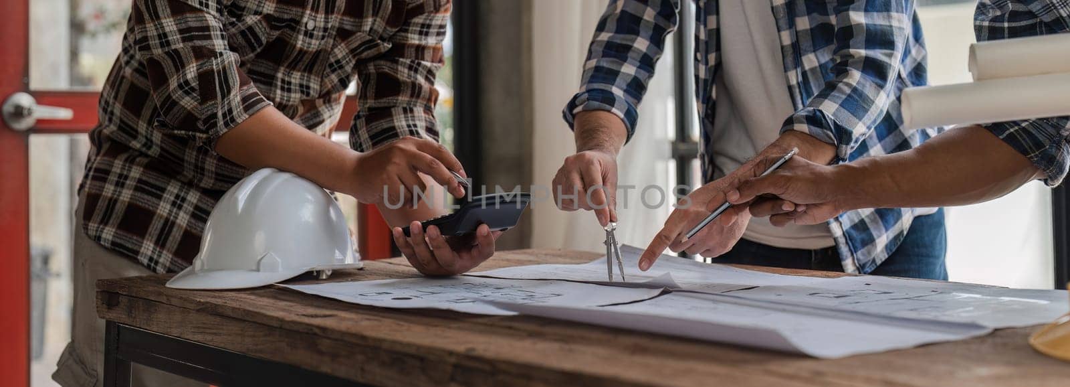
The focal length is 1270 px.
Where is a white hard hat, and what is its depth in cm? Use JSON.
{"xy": [270, 235], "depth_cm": 180.0}
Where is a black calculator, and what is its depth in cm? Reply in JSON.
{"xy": [481, 215], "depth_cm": 182.5}
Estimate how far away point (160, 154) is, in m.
2.075
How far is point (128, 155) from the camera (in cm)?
208.7
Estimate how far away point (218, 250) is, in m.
1.784
